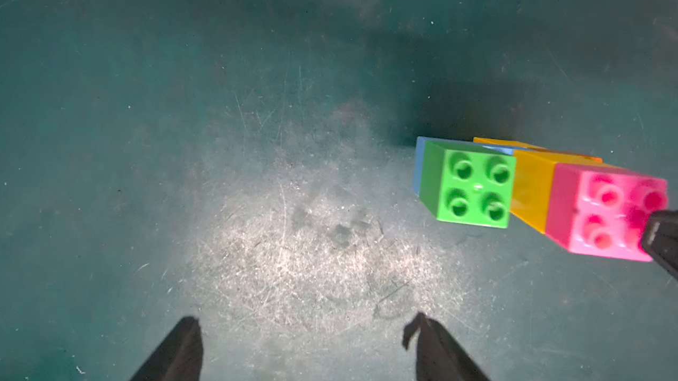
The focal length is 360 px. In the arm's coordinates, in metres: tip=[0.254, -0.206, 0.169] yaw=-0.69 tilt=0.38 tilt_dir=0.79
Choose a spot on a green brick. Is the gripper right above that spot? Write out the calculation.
Green brick: at (466, 183)
Where the gripper would land: (300, 195)
Error right in the picture ≈ 0.085 m
Error up in the picture ≈ 0.021 m
Picture right, in the arm's axes = (cos(yaw), sin(yaw)) = (cos(-0.69), sin(-0.69)) = (0.771, -0.637)
Picture up, in the arm's axes = (-sin(yaw), cos(yaw)) = (0.637, 0.771)
Move = error right * picture right + error up * picture up = 0.085 * (0.771, -0.637) + 0.021 * (0.637, 0.771) = (0.079, -0.038) m
Goal = tip + move = (0.254, -0.206) + (0.079, -0.038) = (0.333, -0.244) m
Distance to move = sqrt(0.079^2 + (-0.038)^2) = 0.088 m
Lined up (within 0.02 m)? 0.088 >= 0.02, so no
